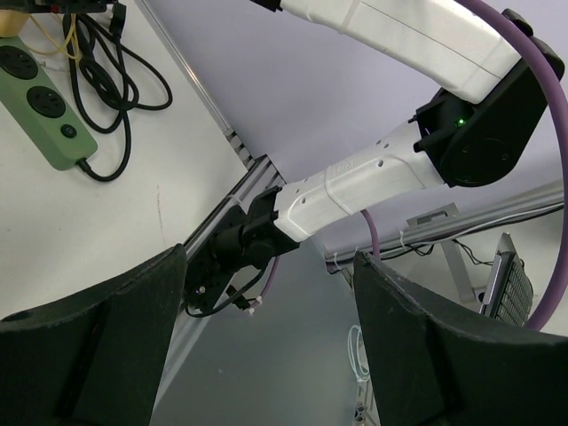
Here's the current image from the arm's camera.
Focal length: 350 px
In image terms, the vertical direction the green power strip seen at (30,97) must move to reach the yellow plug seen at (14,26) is up.
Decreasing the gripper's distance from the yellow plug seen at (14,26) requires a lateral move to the left.
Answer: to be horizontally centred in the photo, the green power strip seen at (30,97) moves right.
